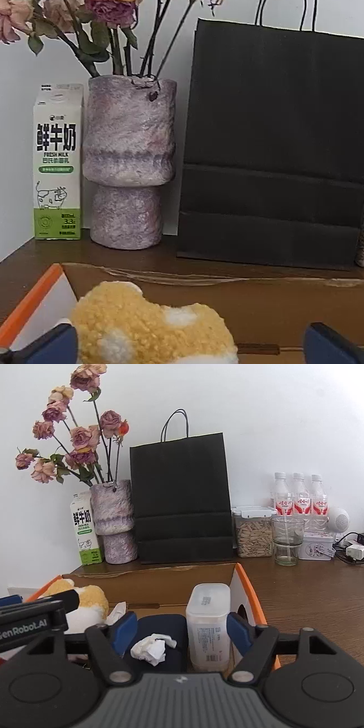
The milk carton at (57, 161) sits 0.55 m from the camera.
Point (324, 229) sits 0.51 m from the camera.
The black paper bag at (274, 151) sits 0.51 m from the camera.
The orange-rimmed cardboard box at (25, 316) sits 0.23 m from the camera.
